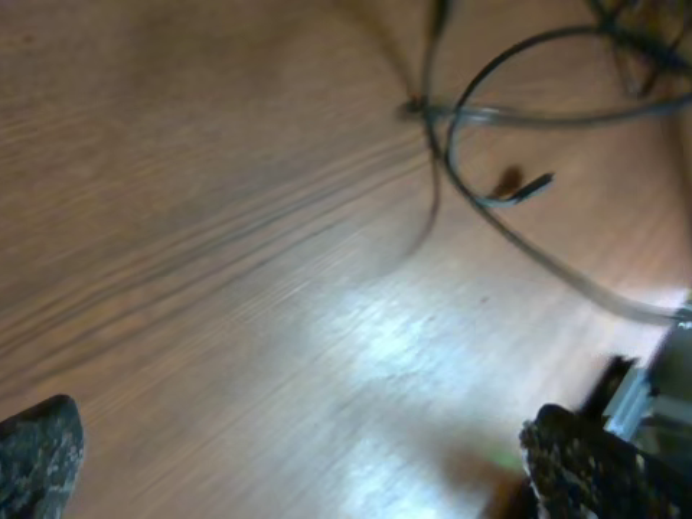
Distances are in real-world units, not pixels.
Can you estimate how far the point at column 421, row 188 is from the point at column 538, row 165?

6.7in

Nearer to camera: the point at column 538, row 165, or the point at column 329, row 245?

the point at column 329, row 245

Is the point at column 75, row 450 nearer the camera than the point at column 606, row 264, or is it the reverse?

the point at column 75, row 450

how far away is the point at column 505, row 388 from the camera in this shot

16.5in

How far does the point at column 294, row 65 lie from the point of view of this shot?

11.1in

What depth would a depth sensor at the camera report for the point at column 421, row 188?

13.9in

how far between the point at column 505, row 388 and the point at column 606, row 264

9.0in

